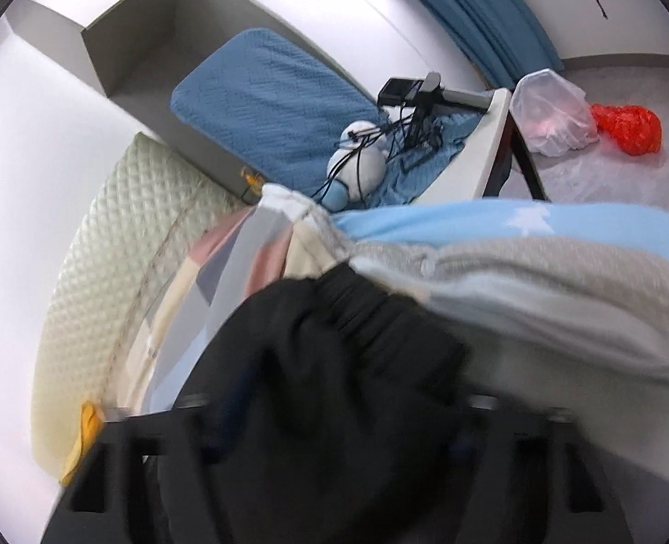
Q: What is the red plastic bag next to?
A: It is next to a whitish, see-through plastic bag on the floor.
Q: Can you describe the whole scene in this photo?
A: The photo shows a cluttered indoor space seen at a tilt, with bedding and a black garment bunched up in front of the gripper. Behind them are a quilted blue item, a pale quilted pad and a white-topped table holding a dark device and cables. Plastic bags sit on the floor in the background.
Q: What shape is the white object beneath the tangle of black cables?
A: It looks rounded, like a ball.
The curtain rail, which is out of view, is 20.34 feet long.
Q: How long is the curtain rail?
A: The curtain rail is 20.34 feet long.
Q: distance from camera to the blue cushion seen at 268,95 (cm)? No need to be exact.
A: 55 cm.
